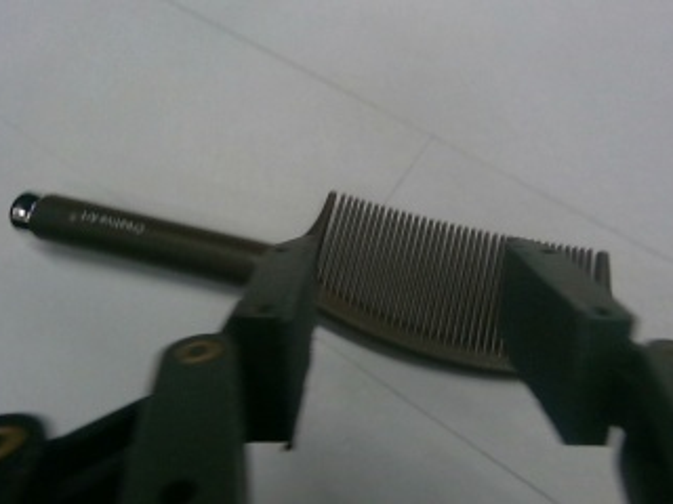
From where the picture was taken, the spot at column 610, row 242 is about 16.1 centimeters away.
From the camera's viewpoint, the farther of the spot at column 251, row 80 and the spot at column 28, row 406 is the spot at column 251, row 80.
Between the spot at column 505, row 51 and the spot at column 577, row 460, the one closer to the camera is the spot at column 577, row 460.
